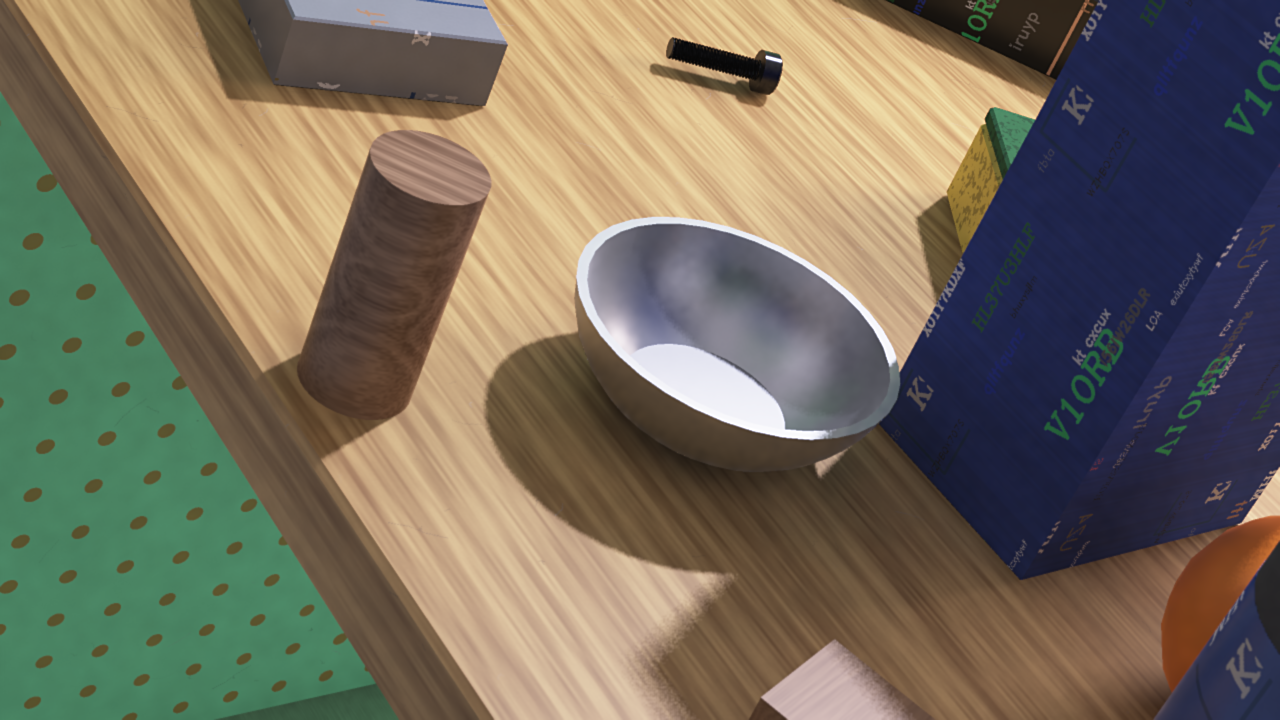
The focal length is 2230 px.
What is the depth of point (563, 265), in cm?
66.4
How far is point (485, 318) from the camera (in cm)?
62.8
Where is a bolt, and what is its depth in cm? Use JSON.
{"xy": [731, 63], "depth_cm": 78.6}
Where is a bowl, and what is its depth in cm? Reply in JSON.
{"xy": [730, 345], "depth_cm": 64.9}
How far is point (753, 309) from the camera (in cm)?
65.2
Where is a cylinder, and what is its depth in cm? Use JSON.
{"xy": [392, 273], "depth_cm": 54.7}
